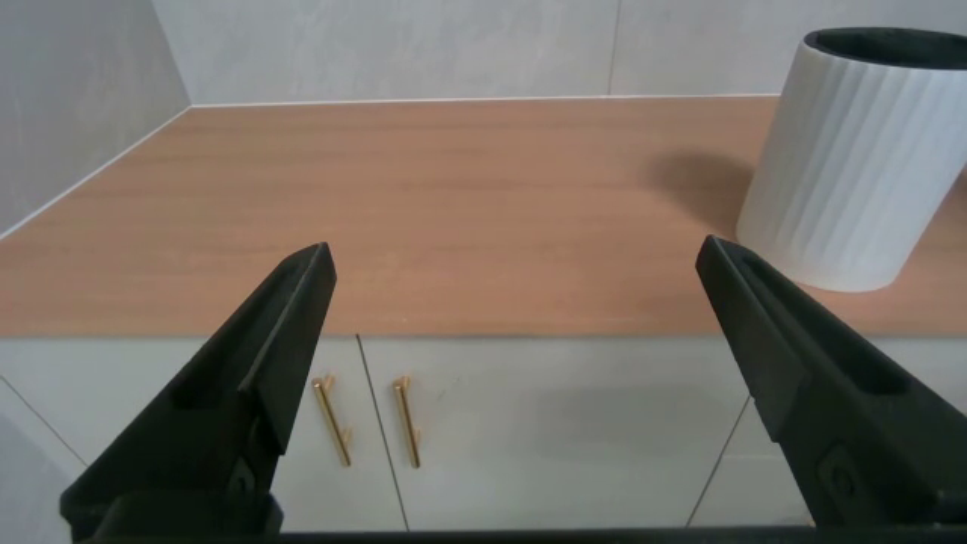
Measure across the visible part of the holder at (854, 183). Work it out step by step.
True span ≈ 23.1 cm
Edges: (819, 287), (907, 30)
Span in pixels = √((907 - 819)² + (287 - 30)²) = 272 px
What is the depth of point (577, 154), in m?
0.692
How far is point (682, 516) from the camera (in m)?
0.700
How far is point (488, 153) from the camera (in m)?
0.703
